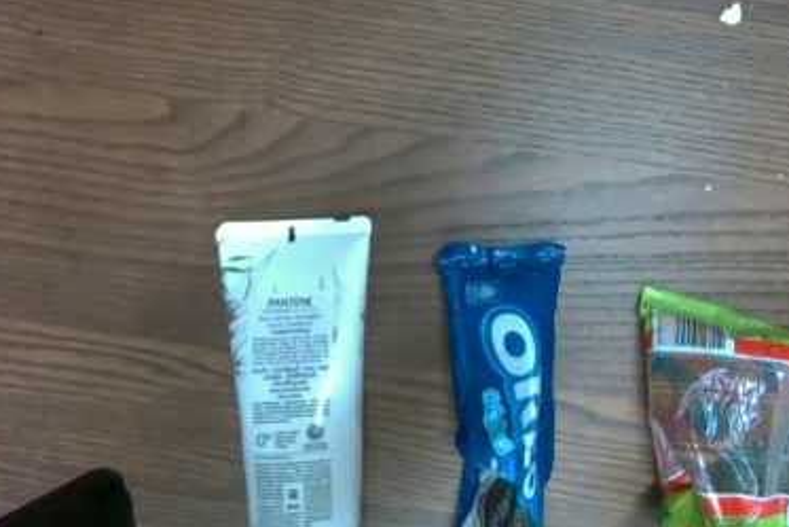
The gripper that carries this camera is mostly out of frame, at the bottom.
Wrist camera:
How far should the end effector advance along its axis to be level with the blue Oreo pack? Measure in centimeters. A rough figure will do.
22 cm
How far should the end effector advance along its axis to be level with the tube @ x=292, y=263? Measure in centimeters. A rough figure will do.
24 cm
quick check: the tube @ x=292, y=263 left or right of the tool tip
left
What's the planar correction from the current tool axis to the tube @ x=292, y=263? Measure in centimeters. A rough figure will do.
9 cm left and 7 cm down
